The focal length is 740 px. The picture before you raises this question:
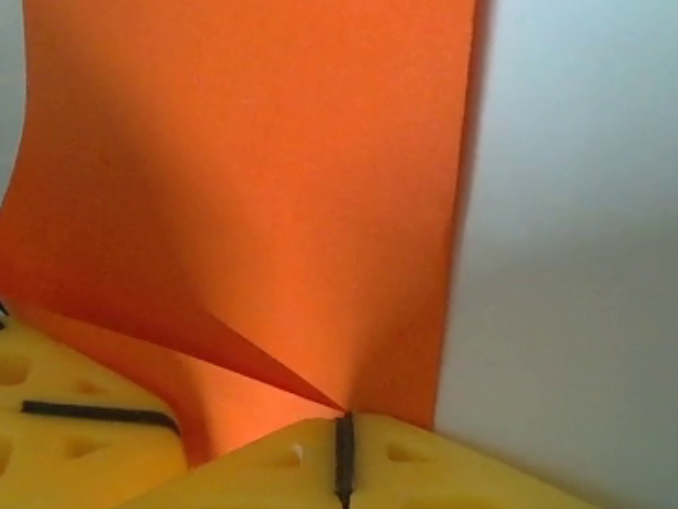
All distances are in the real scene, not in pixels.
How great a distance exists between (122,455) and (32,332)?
3.7 cm

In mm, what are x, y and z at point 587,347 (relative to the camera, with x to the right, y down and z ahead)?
(24, 9, 73)

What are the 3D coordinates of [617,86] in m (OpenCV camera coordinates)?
(0.025, -0.015, 0.065)

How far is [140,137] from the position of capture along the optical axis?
0.367 feet

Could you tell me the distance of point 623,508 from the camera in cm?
7.5

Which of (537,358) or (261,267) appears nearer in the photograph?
(537,358)

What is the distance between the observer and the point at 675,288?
0.067 m

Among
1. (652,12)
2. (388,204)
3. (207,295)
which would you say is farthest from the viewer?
(207,295)

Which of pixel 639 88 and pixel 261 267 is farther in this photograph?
pixel 261 267

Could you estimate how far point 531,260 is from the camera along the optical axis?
7.5cm

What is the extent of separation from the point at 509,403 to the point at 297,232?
3.3cm

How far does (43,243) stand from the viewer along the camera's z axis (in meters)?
0.136

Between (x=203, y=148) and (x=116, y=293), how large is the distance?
3.6 cm

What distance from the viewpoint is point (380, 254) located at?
0.285 ft

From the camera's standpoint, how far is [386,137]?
0.270 feet

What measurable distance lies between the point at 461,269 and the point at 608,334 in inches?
0.66

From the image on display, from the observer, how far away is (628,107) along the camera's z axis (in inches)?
2.56

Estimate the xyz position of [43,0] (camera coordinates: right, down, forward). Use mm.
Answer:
(-51, -44, 123)

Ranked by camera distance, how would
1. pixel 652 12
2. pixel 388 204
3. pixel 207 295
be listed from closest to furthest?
1. pixel 652 12
2. pixel 388 204
3. pixel 207 295

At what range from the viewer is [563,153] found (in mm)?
70

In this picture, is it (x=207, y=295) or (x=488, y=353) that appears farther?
(x=207, y=295)

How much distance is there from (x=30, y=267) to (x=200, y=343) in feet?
0.152
